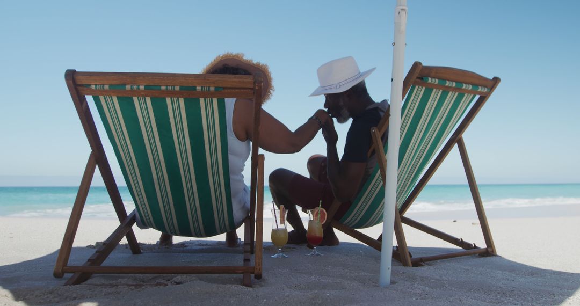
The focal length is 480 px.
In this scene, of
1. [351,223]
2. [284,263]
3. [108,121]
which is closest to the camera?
[108,121]

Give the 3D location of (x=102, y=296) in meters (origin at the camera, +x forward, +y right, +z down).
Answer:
(1.91, -0.74, 0.57)

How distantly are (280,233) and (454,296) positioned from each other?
1233 mm

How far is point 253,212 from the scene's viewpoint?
2.58 m

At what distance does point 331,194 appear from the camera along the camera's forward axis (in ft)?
10.5

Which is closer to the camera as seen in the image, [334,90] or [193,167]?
[193,167]

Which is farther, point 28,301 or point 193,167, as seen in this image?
point 193,167

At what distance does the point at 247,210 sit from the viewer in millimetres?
2713

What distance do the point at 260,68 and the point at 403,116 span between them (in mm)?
1216

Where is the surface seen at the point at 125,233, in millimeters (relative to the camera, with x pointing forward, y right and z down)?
(2650, -904, 442)

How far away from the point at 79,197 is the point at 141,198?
321 mm

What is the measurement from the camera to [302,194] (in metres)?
3.22

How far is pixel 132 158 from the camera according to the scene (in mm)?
2279

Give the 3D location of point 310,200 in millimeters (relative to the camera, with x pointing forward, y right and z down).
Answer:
(3223, 139, 318)

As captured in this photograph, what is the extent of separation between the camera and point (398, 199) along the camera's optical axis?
9.80ft

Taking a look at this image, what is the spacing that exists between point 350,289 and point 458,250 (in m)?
1.84

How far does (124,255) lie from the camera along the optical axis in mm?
3049

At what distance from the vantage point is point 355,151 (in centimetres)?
272

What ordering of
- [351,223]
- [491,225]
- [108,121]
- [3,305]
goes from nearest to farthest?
[3,305]
[108,121]
[351,223]
[491,225]

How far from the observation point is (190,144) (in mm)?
2199

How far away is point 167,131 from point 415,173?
1.60 metres

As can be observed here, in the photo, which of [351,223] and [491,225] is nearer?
[351,223]

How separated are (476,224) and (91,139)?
5.56m
